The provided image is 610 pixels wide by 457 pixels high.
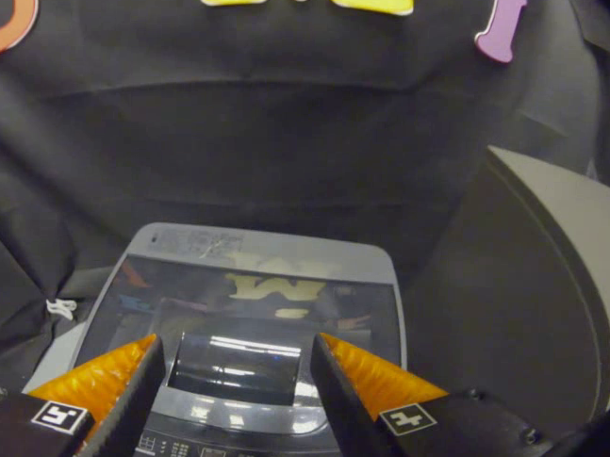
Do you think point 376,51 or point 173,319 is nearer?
point 173,319

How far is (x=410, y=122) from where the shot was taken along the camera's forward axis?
614 millimetres

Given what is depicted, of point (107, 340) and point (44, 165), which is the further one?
point (44, 165)

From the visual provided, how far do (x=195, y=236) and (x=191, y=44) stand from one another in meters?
0.389

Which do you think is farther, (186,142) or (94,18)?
(186,142)

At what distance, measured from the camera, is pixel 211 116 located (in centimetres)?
55.1

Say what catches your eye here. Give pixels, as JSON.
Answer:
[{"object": "top-loading washing machine", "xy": [246, 370]}]

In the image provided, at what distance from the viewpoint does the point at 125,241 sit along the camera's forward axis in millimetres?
843

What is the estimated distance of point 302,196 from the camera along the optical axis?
746 mm

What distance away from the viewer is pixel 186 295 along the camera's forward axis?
0.362 metres

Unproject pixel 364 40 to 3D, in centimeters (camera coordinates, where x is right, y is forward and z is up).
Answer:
(12.6, 44.9, 38.0)

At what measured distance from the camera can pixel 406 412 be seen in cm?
7.9

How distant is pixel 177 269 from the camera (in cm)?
38.7

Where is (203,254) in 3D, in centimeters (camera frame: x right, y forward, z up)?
(-13.9, 40.6, -4.2)

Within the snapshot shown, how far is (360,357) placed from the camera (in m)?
0.131

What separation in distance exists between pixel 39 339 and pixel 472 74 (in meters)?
1.604

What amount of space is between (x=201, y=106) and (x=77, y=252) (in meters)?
0.778

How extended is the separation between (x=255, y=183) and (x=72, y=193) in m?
0.520
